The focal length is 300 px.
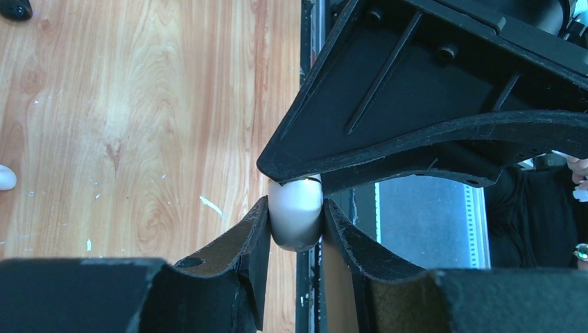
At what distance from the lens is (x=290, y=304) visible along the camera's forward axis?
0.349 meters

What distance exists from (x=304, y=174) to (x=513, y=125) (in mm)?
71

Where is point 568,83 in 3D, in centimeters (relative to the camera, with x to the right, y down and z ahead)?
(8.2, -2.6, 9.1)

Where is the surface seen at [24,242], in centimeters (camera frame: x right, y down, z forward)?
(-19.5, 5.2, 21.0)

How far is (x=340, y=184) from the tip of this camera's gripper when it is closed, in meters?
0.034

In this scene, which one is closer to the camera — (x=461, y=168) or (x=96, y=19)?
(x=461, y=168)

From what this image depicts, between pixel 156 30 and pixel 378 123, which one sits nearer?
pixel 378 123

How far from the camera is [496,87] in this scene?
10.4cm

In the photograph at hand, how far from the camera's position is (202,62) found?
31.7cm

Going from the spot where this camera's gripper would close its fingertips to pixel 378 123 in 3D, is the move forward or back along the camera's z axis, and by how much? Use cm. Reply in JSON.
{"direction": "back", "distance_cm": 3.8}

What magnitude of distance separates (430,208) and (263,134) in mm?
393

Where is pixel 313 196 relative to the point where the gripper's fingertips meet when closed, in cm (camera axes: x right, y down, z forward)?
(0.7, -0.6, -2.9)

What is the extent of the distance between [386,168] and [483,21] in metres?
0.089

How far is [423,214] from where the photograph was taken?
1.845ft

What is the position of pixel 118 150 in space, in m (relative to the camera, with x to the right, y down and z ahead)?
(-0.156, -0.016, 0.256)

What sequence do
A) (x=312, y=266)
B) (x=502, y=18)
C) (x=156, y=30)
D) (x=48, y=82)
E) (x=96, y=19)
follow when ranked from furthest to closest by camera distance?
(x=312, y=266)
(x=156, y=30)
(x=96, y=19)
(x=48, y=82)
(x=502, y=18)

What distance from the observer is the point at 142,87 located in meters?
0.275

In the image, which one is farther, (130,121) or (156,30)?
(156,30)

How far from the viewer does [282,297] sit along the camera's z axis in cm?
34.3

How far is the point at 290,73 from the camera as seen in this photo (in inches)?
15.61

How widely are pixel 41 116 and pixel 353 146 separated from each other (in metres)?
0.246

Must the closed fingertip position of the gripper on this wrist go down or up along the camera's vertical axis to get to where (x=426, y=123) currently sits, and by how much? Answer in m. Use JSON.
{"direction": "up", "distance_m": 0.034}

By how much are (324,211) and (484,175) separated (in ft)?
0.323

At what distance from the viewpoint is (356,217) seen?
436 millimetres

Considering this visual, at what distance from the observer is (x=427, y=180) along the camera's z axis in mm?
590

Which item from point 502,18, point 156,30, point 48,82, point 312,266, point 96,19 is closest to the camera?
point 502,18

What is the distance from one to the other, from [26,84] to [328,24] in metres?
0.373
